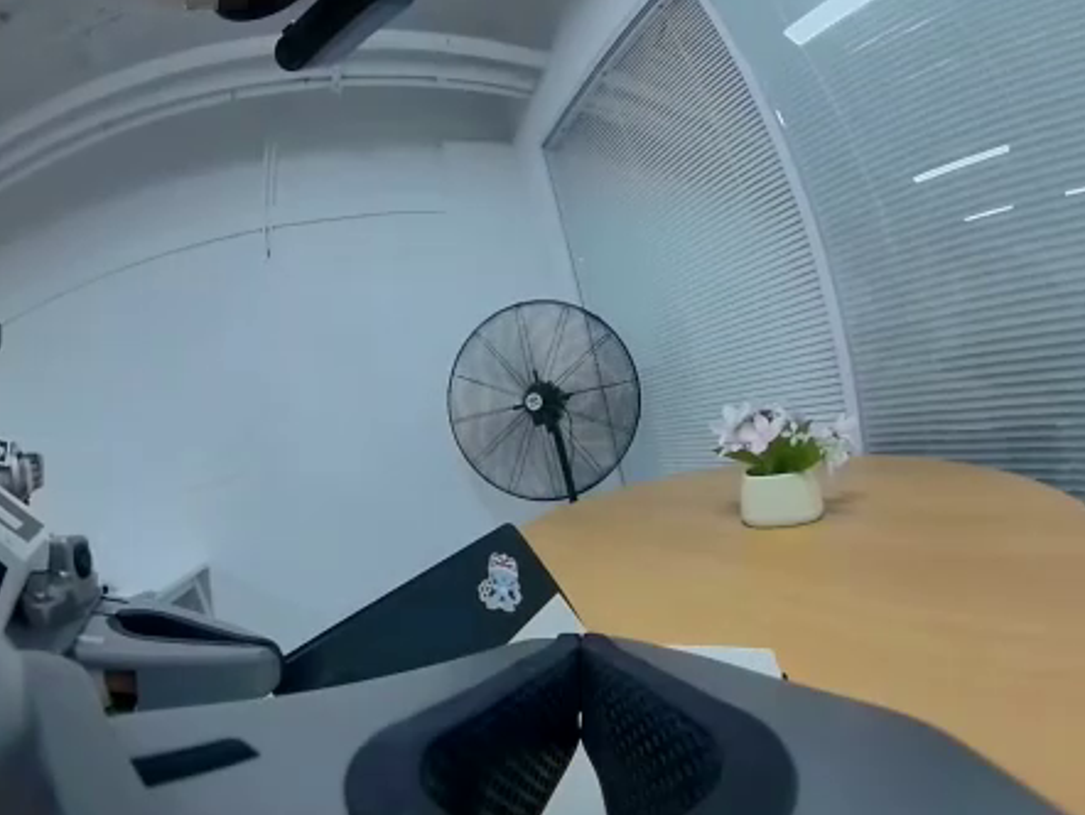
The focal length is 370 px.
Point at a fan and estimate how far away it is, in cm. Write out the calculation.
Position in the image: (543, 389)
Endpoints: (450, 400), (639, 400)
Apparent size = 639 - 450 = 189 px
Actual size ≈ 73.7 cm
Distance = focal length · actual size / apparent size = 370 · 73.7 / 189 = 144.3 cm
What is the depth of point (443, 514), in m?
1.548
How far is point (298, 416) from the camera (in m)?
1.310
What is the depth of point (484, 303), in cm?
166.1
